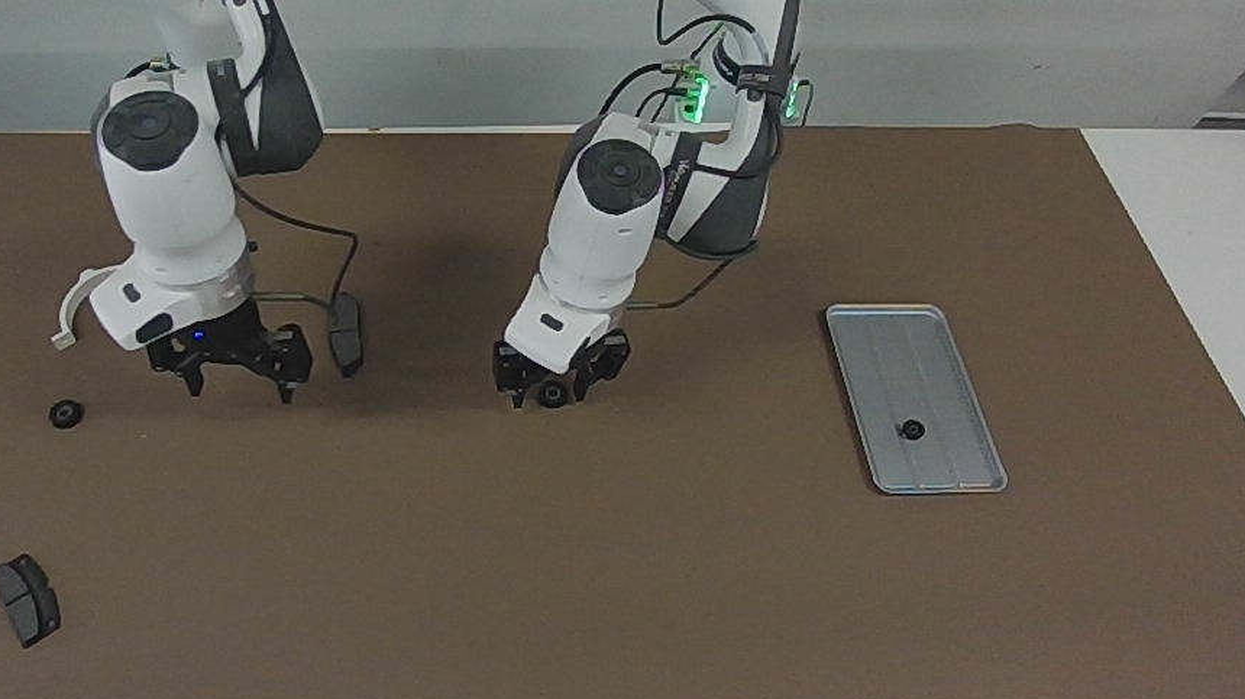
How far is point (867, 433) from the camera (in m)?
0.97
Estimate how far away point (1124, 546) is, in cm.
91.3
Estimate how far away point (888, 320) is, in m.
1.06
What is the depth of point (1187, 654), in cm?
85.0
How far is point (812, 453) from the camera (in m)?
0.96
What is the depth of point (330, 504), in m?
0.92
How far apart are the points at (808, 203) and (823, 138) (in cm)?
13.0
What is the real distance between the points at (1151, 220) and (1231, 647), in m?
0.56
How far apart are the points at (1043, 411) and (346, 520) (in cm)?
77.9
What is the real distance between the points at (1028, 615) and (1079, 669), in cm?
5.8
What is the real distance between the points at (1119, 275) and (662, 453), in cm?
65.3
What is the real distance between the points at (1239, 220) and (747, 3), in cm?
89.3
